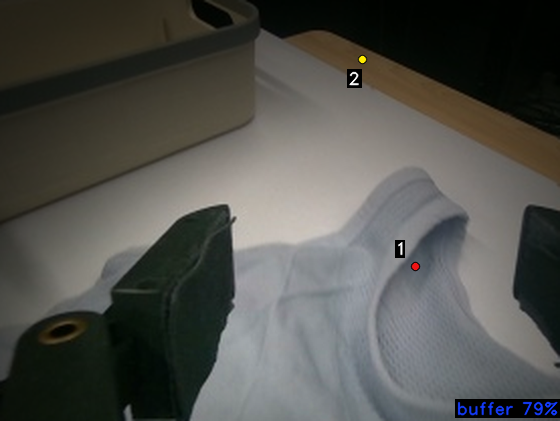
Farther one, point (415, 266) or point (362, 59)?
point (362, 59)
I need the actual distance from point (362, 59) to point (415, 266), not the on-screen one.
36.0cm
